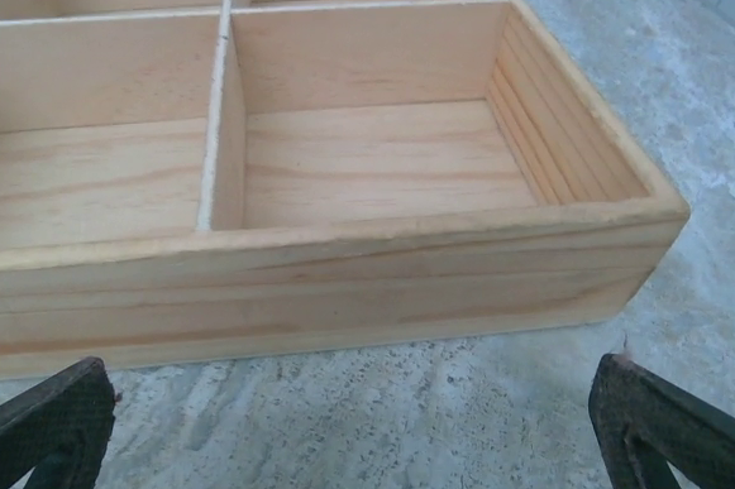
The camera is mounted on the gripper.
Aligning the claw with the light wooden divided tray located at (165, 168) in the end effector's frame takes seven centimetres left and zero centimetres up.
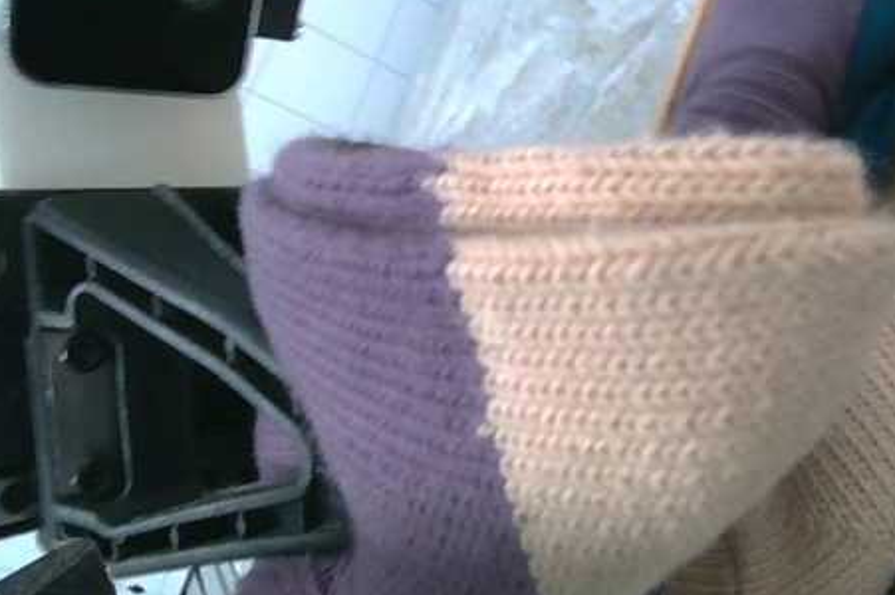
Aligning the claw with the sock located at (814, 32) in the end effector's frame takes nine centimetres right and four centimetres up.
